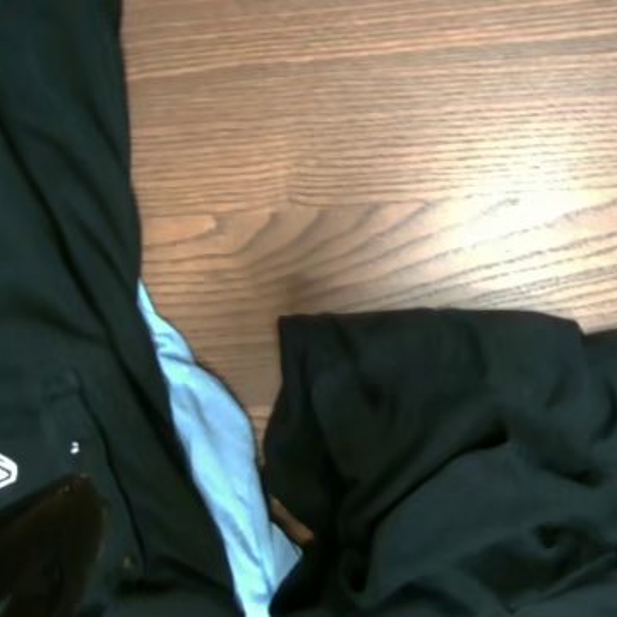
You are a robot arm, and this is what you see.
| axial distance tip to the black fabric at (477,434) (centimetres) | 20.9 |
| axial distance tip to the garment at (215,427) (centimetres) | 21.1 |
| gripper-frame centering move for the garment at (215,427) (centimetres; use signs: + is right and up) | -9.8, -14.9 |
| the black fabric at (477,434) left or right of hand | right |
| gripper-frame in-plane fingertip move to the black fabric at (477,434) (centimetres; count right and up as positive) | 6.7, -15.2 |
